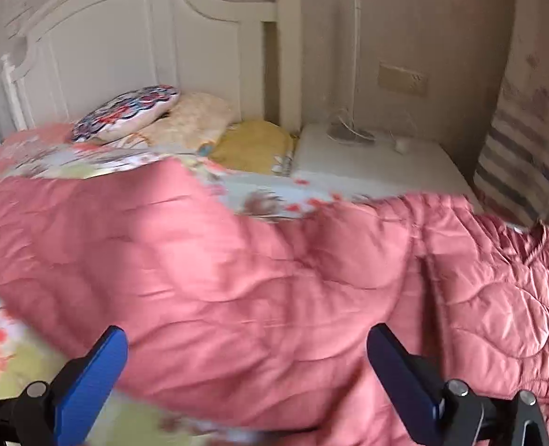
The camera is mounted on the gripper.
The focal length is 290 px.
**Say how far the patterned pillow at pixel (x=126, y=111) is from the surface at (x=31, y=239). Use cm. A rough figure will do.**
Looks like 61 centimetres.

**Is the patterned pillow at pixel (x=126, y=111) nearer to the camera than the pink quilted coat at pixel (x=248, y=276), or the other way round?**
the pink quilted coat

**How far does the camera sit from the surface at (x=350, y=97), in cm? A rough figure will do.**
88 centimetres from the camera.

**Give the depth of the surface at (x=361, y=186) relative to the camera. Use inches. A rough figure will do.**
Close to 25 inches.

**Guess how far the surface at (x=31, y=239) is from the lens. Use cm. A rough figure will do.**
Depth: 19 centimetres.

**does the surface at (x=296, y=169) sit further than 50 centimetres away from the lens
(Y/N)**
Y

